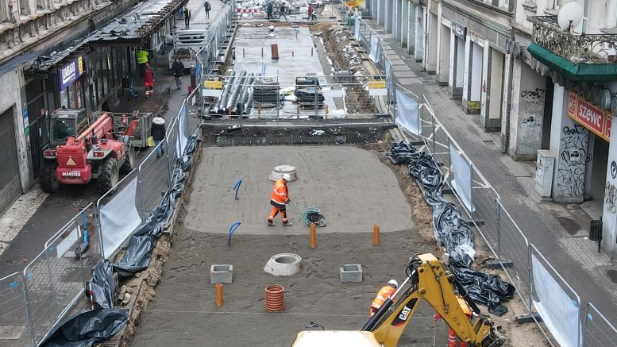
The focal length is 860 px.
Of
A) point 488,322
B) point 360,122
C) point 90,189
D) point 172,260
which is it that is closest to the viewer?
point 488,322

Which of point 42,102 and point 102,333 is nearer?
point 102,333

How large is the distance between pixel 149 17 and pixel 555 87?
20.4 metres

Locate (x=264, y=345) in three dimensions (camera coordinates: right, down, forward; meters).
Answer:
(-0.84, 3.24, 15.99)

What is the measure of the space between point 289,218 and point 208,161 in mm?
6988

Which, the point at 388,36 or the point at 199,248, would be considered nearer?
the point at 199,248

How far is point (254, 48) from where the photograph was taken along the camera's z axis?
57297 millimetres

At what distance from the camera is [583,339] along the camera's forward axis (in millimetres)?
13536

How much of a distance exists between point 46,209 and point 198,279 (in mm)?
7945

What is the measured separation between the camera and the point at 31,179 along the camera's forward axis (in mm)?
27273

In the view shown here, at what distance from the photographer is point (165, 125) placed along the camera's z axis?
33279 mm

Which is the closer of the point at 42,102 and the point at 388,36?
the point at 42,102

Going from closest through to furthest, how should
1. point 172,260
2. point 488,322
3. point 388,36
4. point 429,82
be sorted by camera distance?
point 488,322, point 172,260, point 429,82, point 388,36

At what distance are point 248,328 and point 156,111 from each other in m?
23.1

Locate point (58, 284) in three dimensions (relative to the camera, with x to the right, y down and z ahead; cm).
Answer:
(-509, 227, 1743)

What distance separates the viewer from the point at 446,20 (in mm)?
40220

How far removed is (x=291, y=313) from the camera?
17.4m

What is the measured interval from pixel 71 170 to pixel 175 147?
3.38m

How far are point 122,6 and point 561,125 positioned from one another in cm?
2599

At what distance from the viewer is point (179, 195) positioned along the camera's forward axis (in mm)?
23923

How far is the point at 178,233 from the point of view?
22111 mm

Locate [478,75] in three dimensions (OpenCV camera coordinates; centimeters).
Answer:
(691, -398, 3520)

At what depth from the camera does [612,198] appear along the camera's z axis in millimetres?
19767
